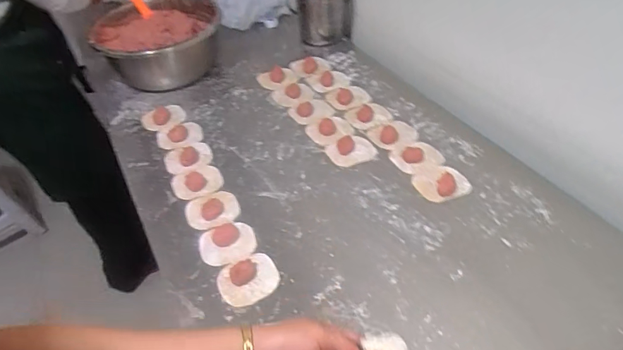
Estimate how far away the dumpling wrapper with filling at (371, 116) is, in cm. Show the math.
Opposite edges: (348, 122), (386, 108)
Physical span ≈ 8.1 cm
Span in the image = √((386 - 348)² + (122 - 108)²) = 40 px
Focal length ≈ 440 px
Depth = focal length · physical span / span in the image = 440 · 8.1 / 40 = 89.1 cm
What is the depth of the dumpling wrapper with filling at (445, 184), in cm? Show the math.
Opposite edges: (412, 184), (471, 184)
Physical span ≈ 9.8 cm
Span in the image = 471 - 412 = 59 px
Depth = focal length · physical span / span in the image = 440 · 9.8 / 59 = 73.1 cm
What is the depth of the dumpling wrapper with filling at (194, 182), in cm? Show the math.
Opposite edges: (172, 190), (222, 175)
Physical span ≈ 9.1 cm
Span in the image = √((222 - 172)² + (190 - 175)²) = 52 px
Depth = focal length · physical span / span in the image = 440 · 9.1 / 52 = 77.0 cm
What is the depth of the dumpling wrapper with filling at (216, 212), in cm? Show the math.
Opposite edges: (185, 219), (238, 202)
Physical span ≈ 9.1 cm
Span in the image = √((238 - 185)² + (219 - 202)²) = 56 px
Depth = focal length · physical span / span in the image = 440 · 9.1 / 56 = 71.5 cm
